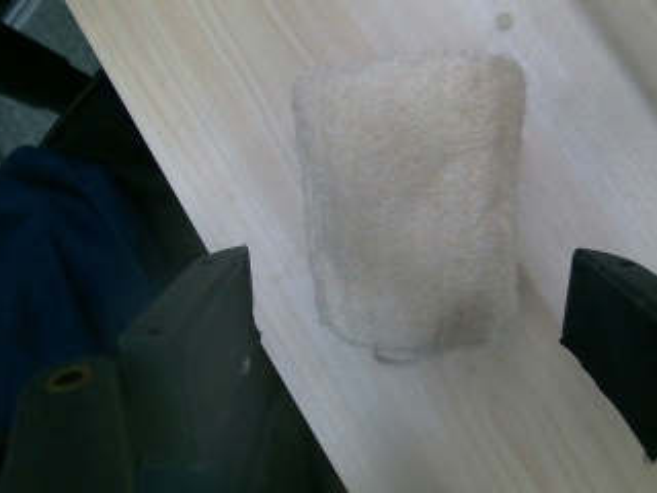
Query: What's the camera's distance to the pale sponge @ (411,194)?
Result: 109 mm
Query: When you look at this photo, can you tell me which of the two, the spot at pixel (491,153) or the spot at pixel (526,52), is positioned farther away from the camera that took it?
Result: the spot at pixel (526,52)
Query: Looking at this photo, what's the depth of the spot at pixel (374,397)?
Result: 179 mm
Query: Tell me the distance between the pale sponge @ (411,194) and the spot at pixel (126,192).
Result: 241 mm
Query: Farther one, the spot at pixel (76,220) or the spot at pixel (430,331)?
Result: the spot at pixel (76,220)
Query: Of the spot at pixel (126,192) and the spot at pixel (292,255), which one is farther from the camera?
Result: the spot at pixel (126,192)
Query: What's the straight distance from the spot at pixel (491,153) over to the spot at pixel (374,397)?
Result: 112 mm
